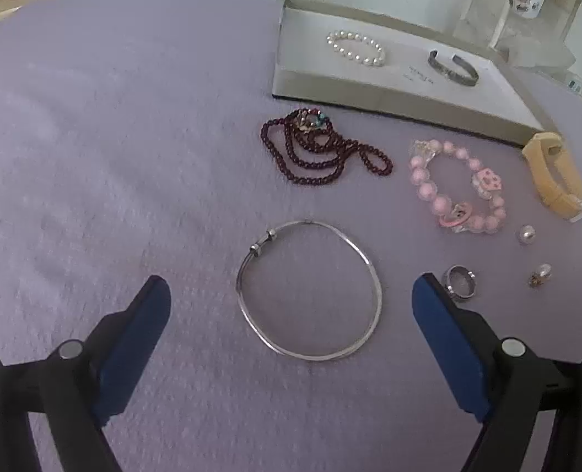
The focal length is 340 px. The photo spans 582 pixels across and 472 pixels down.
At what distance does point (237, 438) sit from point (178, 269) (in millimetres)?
81

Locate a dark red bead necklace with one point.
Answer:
[321, 148]

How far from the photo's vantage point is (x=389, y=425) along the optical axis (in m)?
0.127

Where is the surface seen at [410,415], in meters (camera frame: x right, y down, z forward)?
(0.052, 0.082, 0.130)

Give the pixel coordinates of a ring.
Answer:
(459, 280)

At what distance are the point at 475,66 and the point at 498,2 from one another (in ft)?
1.404

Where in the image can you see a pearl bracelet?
(357,48)

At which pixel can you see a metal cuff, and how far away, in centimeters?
(453,66), 33.7 centimeters

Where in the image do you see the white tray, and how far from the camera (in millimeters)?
(382, 102), 233 millimeters

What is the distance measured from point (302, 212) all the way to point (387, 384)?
9.9 cm

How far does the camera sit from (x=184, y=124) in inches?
8.15

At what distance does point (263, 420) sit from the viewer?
12.2 cm

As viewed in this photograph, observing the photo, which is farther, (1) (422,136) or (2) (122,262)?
(1) (422,136)

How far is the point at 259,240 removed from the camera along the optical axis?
0.544ft

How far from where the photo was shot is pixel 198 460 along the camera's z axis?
0.108 m

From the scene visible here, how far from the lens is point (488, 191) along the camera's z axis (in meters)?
0.209

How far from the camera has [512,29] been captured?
0.512 m

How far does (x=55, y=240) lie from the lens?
0.145 meters

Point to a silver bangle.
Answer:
(310, 291)

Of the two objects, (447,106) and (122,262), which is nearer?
(122,262)

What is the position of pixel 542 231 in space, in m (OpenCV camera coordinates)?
(0.193, 0.003, 0.208)

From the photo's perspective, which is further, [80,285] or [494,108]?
[494,108]

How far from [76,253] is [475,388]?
17.1 centimetres
